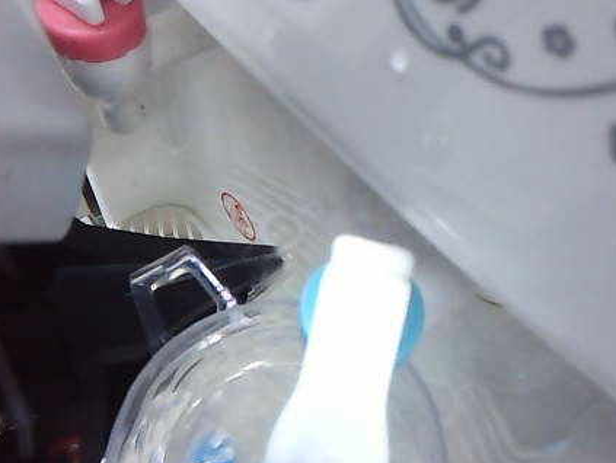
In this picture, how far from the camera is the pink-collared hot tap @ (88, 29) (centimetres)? 16.3 cm
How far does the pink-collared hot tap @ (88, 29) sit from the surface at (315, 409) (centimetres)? 11.2 cm
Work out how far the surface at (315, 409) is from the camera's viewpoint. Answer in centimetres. 10.0 cm
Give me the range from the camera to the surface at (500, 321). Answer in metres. 0.171 m
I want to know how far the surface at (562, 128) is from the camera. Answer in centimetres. 6.4 cm
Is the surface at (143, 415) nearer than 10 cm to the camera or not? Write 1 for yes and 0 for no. 0
